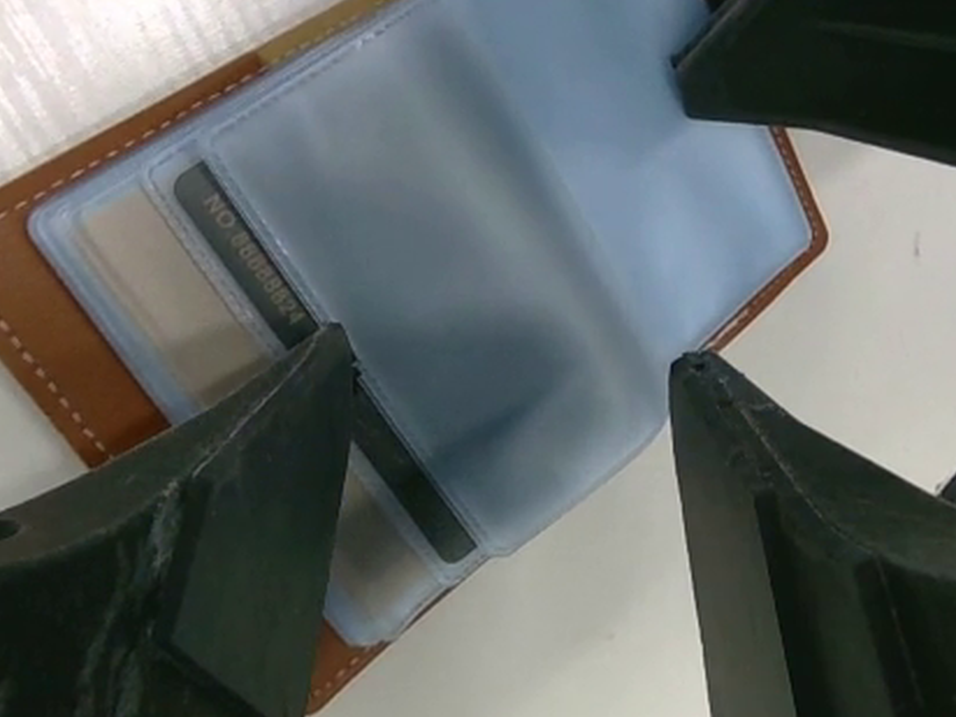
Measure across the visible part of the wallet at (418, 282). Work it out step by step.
Physical size ≈ 10.3 cm
Edge pixels: (282, 35), (551, 522)
Size in pixels = √((551 - 282)² + (522 - 35)²) = 556 px
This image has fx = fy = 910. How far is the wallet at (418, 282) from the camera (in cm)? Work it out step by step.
Depth = focal length · physical size / size in pixels = 910 · 10.3 / 556 = 16.9 cm
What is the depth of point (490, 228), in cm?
16.5
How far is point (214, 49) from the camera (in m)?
0.150
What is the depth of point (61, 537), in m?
0.075
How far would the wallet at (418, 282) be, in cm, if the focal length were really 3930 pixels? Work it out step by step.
Depth = focal length · physical size / size in pixels = 3930 · 10.3 / 556 = 72.8 cm
